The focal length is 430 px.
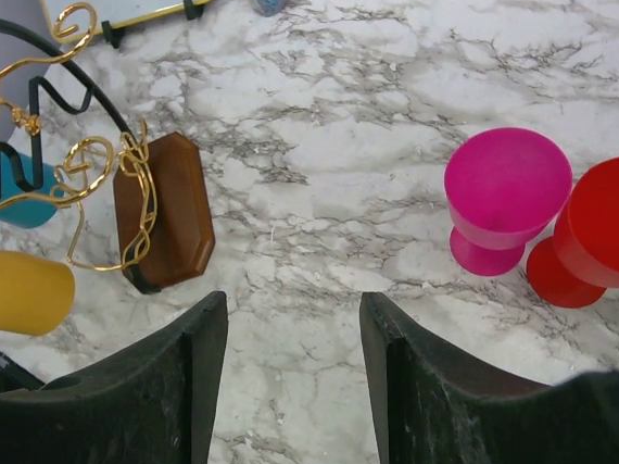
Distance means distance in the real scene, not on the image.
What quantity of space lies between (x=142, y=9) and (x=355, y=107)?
1.266ft

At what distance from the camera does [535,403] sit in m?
0.042

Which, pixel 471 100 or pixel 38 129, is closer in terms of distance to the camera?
pixel 38 129

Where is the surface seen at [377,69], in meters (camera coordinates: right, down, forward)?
(0.087, -0.208, 0.552)

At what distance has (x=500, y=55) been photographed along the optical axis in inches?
19.95

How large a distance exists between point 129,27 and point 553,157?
0.689 m

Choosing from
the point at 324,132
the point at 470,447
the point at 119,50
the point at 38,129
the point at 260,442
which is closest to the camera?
the point at 470,447

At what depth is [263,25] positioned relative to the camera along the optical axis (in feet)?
2.067

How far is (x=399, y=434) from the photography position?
91mm

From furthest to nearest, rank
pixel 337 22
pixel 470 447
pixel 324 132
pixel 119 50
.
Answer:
pixel 119 50
pixel 337 22
pixel 324 132
pixel 470 447

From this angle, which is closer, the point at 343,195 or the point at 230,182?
the point at 343,195

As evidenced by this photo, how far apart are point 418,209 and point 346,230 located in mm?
85

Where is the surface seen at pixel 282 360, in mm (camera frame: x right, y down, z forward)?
(-30, 145, 480)

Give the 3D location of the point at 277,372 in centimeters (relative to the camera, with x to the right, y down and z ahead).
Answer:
(-3.6, 15.8, 47.8)

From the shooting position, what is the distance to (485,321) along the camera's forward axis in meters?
0.429

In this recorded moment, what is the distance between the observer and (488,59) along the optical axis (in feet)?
1.673

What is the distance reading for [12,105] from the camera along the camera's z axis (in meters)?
0.387

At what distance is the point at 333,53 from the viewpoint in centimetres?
57.8

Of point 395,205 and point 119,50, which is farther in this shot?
point 119,50

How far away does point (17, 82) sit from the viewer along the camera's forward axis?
74.5 cm

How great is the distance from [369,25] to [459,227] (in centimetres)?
36.6

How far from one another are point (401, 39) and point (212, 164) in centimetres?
29.6

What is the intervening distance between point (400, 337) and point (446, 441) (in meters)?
0.038
